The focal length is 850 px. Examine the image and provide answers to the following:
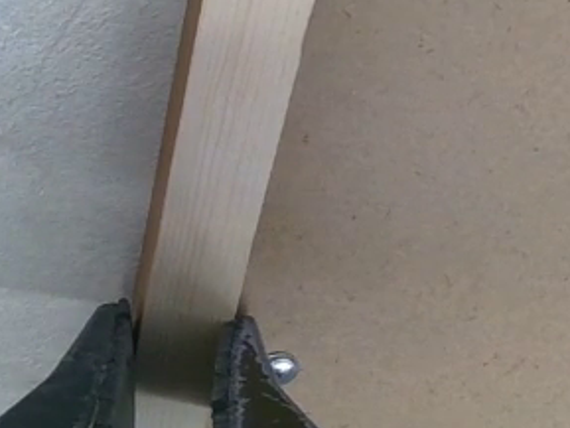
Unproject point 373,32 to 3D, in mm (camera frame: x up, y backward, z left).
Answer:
(29, -134, -14)

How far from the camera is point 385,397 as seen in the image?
0.176 metres

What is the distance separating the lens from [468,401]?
179mm

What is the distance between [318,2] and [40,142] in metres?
0.050

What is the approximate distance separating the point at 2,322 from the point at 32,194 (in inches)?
1.12

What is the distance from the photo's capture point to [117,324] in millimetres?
130

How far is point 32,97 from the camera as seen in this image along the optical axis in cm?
13.3

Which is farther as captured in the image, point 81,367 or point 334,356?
point 334,356

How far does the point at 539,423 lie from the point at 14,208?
0.118 meters

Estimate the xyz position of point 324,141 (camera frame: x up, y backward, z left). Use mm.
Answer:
(12, -143, -6)

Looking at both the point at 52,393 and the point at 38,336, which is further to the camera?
the point at 38,336

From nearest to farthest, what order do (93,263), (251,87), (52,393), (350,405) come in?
1. (52,393)
2. (251,87)
3. (93,263)
4. (350,405)

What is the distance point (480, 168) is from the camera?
0.492 ft

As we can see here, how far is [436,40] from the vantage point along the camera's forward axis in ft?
0.447

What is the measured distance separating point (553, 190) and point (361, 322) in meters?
0.043

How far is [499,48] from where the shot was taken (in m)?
0.138

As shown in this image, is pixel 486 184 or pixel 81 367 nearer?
pixel 81 367

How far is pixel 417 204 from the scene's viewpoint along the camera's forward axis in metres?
0.152

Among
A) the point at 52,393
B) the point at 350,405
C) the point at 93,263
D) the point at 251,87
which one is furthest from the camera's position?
the point at 350,405

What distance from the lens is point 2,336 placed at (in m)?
0.157

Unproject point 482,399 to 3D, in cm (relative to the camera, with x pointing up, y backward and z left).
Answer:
(-3.8, -17.9, -4.0)
